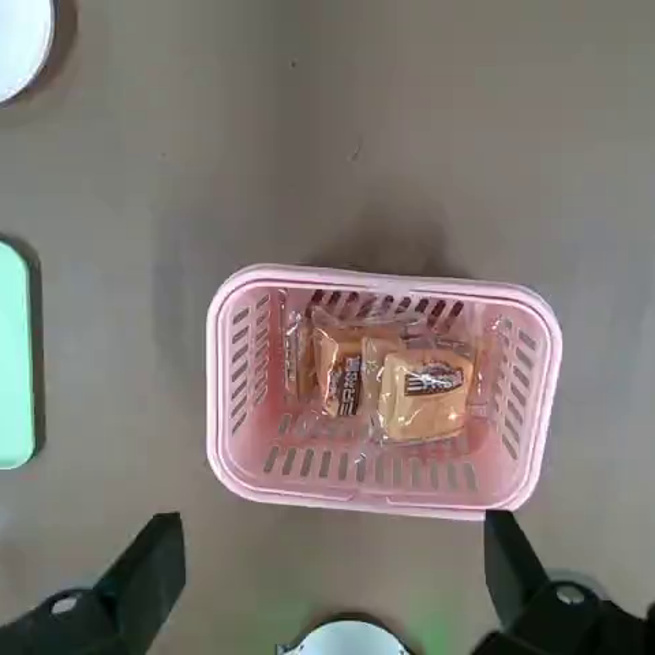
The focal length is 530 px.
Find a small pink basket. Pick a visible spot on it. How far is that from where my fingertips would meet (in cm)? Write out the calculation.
Where the fingertips would meet: at (338, 515), depth: about 15.6 cm
Small pink basket: at (380, 479), depth: about 46.5 cm
Ahead = object depth - fingertip depth = 46.5 - 15.6 = 30.9 cm
Right of the fingertips: about 2.0 cm
Down from the fingertips: about 7.7 cm
Distance = sqrt(ahead^2 + right^2 + down^2) = sqrt(30.9^2 + 2.0^2 + 7.7^2) = 31.9 cm
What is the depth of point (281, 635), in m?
0.67
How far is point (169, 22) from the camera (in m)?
0.49
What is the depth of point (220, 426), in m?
0.43
